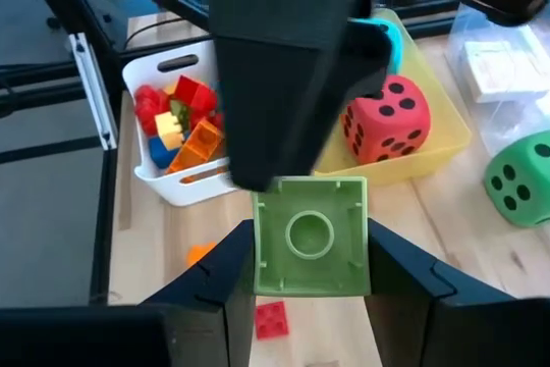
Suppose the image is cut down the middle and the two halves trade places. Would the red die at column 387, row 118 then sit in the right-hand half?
No.
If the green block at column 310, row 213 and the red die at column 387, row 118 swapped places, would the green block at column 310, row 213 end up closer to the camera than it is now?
No.
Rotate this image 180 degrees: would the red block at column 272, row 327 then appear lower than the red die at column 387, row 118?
No.
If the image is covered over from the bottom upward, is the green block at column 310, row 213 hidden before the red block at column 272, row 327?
No.
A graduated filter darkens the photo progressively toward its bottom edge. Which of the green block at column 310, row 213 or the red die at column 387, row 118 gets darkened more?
The green block.
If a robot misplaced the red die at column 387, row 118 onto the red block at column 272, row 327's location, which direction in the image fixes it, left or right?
Right.
